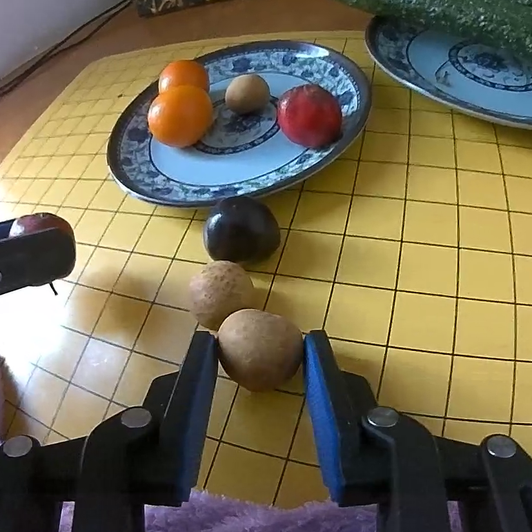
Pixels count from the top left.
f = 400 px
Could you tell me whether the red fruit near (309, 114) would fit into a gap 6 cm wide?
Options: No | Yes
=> Yes
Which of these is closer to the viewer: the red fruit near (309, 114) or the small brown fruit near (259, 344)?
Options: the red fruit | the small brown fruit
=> the small brown fruit
